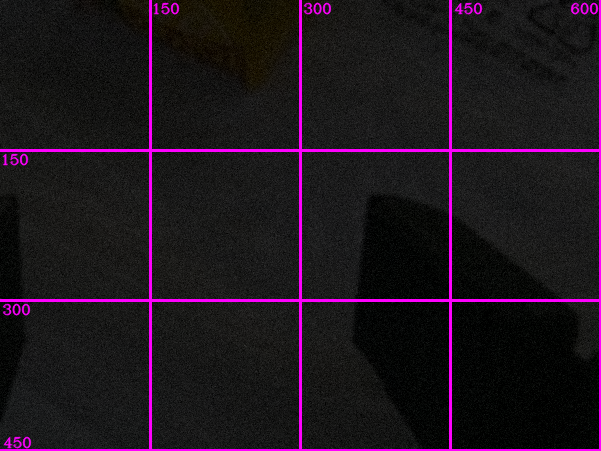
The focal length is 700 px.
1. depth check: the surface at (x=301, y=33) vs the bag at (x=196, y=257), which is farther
surface at (x=301, y=33)
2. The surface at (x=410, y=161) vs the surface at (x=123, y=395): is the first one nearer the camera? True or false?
false
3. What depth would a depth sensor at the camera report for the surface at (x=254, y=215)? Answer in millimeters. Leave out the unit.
160
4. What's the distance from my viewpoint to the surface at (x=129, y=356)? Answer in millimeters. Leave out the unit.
142
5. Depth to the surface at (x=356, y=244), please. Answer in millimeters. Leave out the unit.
149
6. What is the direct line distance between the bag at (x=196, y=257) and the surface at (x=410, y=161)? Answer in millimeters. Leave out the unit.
52
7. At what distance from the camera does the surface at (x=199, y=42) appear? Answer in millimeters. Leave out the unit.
170
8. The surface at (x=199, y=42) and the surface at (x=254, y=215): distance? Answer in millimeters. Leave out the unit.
46
